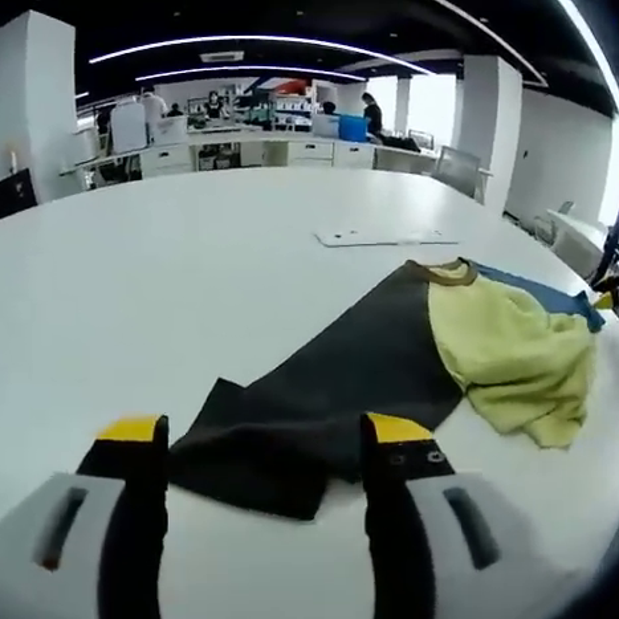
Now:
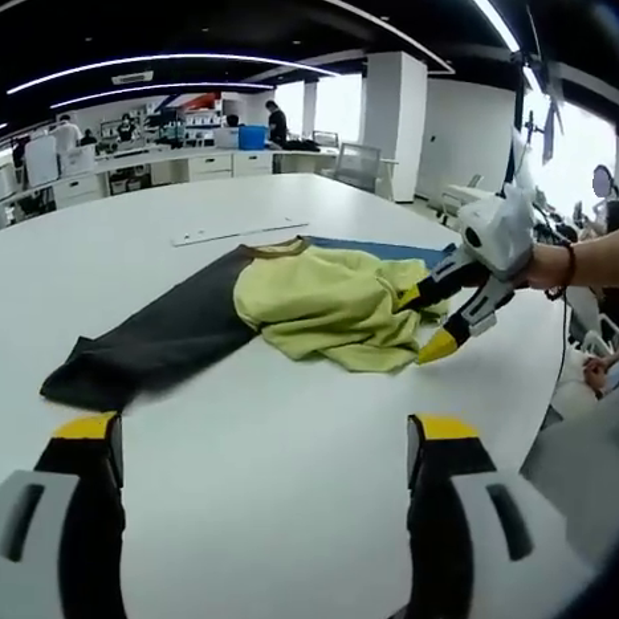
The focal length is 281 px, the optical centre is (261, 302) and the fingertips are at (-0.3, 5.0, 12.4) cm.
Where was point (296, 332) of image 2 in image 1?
[502, 399]
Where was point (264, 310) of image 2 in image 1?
[478, 369]
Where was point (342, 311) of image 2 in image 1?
[550, 378]
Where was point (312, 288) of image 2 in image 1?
[520, 344]
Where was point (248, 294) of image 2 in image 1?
[454, 343]
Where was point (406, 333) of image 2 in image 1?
[584, 404]
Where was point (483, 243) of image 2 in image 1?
out of view
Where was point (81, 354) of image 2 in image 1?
[242, 428]
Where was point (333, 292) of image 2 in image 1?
[545, 354]
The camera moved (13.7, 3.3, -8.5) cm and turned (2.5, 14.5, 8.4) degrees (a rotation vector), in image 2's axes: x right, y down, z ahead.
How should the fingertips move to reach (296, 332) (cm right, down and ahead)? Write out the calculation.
In image 1: (502, 399)
Lens distortion: too large to triangulate
Estimated depth: about 29.4 cm
Right of the camera = (x - centre x) * depth / focal length = (296 - 261) * 29.4 / 281 = 3.7 cm
Down from the camera = (y - centre y) * depth / focal length = (332 - 302) * 29.4 / 281 = 3.1 cm
Offset = (right, down, depth) - fingertips = (3.7, 3.1, 29.4) - (-0.3, 5.0, 12.4) = (4.0, -1.9, 17.0) cm
Between the fingers? no
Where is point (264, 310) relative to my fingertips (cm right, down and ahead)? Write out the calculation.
In image 1: (478, 369)
Lens distortion: too large to triangulate
Estimated depth: about 30.5 cm
Right of the camera = (x - centre x) * depth / focal length = (264 - 261) * 30.5 / 281 = 0.3 cm
Down from the camera = (y - centre y) * depth / focal length = (310 - 302) * 30.5 / 281 = 0.9 cm
Offset = (right, down, depth) - fingertips = (0.3, 0.9, 30.5) - (-0.3, 5.0, 12.4) = (0.6, -4.1, 18.1) cm
Between the fingers? no
